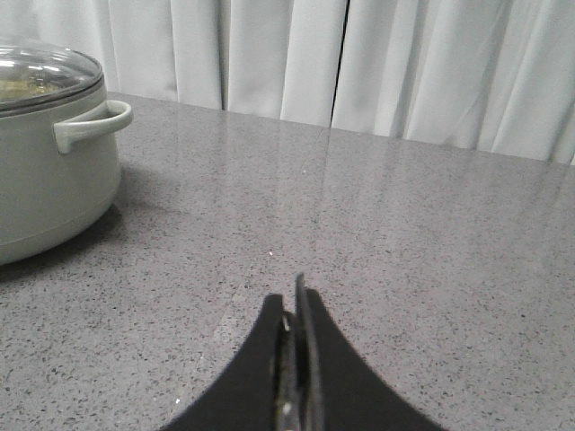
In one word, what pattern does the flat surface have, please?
Speckled
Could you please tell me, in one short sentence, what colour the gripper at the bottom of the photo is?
The gripper is black.
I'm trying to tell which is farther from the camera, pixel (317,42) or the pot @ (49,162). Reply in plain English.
Given pixel (317,42) and the pot @ (49,162), the farther one from the lens is pixel (317,42).
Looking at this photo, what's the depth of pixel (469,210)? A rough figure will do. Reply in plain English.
The distance from the camera to pixel (469,210) is 535 millimetres.
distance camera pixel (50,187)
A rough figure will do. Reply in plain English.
The camera depth at pixel (50,187) is 349 millimetres.
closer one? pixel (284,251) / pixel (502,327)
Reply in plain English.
In this photo, of pixel (284,251) and pixel (502,327), the one closer to the camera is pixel (502,327).
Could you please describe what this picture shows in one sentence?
A grey-green pot with a glass lid sits at the left of a speckled grey surface, with pale vertical panels or curtains behind it and a dark gripper at the bottom edge.
